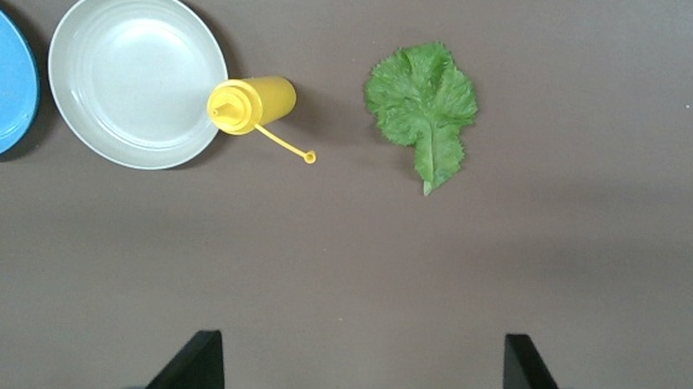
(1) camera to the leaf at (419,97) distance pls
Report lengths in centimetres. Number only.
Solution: 52.5
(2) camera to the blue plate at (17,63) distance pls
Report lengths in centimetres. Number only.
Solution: 52.9
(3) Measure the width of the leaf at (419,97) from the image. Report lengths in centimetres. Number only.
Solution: 10.9
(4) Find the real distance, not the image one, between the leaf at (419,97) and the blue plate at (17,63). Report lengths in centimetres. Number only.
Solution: 44.8
